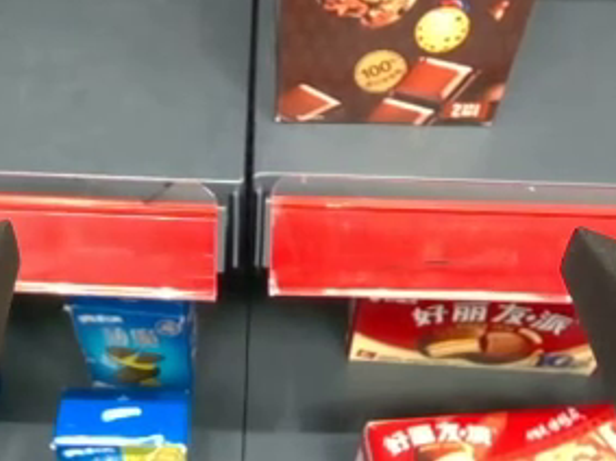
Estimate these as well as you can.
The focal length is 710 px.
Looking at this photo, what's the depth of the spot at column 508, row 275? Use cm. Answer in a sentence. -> From the lens, the spot at column 508, row 275 is about 30.9 cm away.
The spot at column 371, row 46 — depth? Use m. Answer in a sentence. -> The distance from the camera to the spot at column 371, row 46 is 0.287 m.
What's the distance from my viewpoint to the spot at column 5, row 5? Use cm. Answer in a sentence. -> Measured from the camera, the spot at column 5, row 5 is 35.1 cm away.
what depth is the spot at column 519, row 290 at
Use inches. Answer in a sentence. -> The spot at column 519, row 290 sits 12.3 in from the camera.
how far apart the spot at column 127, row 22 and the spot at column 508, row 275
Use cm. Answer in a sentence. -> The straight-line distance between the spot at column 127, row 22 and the spot at column 508, row 275 is 21.5 cm.
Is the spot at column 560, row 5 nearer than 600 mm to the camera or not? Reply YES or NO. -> YES
